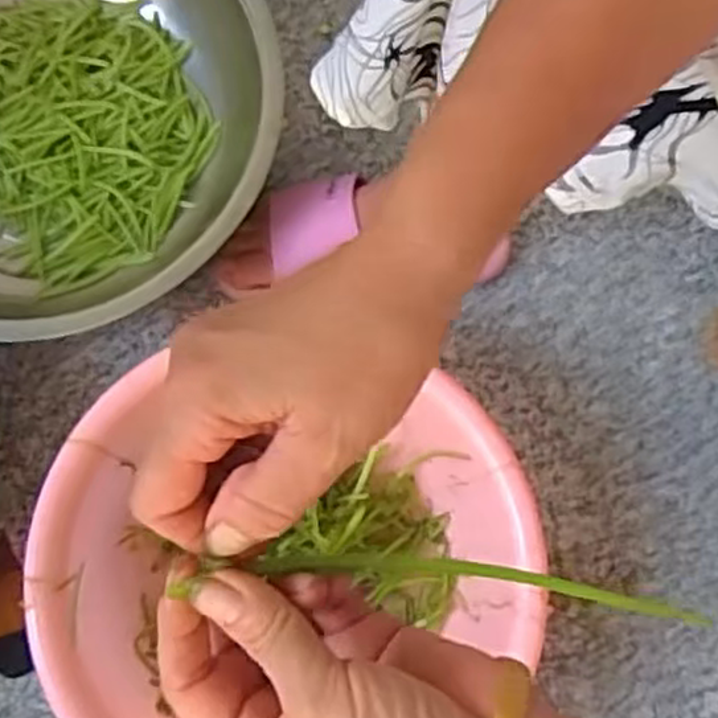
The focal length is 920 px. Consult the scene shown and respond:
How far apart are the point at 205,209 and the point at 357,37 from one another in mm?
280

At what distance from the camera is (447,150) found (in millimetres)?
260

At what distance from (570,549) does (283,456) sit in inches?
19.38

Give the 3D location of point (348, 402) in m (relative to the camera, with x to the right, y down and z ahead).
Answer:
(-0.003, 0.012, 0.252)

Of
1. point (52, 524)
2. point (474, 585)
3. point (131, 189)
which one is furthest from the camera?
point (131, 189)

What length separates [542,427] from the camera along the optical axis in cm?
72.3

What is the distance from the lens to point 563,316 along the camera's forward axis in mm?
747

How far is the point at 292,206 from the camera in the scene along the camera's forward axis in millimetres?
694

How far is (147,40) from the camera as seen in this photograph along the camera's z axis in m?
0.76

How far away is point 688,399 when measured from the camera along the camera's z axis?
73.7cm

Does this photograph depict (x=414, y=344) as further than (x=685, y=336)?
No

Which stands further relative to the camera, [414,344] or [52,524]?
[52,524]

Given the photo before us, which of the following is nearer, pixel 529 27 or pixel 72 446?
pixel 529 27

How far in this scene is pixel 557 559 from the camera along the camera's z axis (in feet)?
2.29

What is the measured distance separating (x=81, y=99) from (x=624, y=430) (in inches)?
20.05

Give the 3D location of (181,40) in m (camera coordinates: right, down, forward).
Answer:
(-0.149, -0.268, 0.758)

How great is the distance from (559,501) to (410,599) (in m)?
0.14

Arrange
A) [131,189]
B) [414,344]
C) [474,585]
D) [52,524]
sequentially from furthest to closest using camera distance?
[131,189] > [474,585] > [52,524] > [414,344]

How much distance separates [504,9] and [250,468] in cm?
15.2

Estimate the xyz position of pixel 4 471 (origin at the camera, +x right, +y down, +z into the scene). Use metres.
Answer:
(-0.270, 0.086, 0.685)

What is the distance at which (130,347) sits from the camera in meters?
0.71

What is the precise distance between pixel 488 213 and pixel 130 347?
506 millimetres

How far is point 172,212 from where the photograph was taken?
2.408ft
